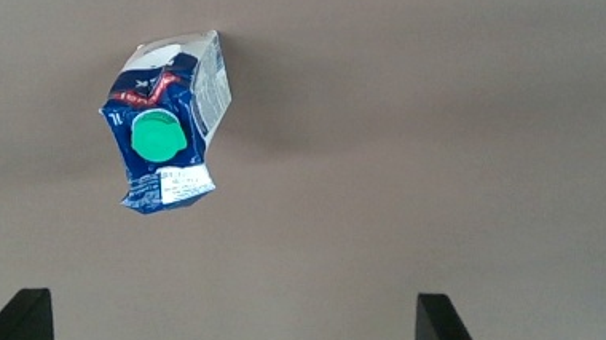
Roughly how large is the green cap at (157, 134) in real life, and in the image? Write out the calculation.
Physical span ≈ 3.5 cm
Opposite edges: (132, 146), (181, 125)
Span in pixels = √((181 - 132)² + (146 - 125)²) = 53 px
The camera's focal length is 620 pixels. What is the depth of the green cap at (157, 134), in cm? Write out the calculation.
Distance = focal length · physical span / span in pixels = 620 · 3.5 / 53 = 40.9 cm
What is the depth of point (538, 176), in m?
0.612
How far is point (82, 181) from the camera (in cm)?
60.8
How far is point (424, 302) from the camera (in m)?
0.142
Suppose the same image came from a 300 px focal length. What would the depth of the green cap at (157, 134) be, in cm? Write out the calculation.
Distance = focal length · physical span / span in pixels = 300 · 3.5 / 53 = 19.8 cm
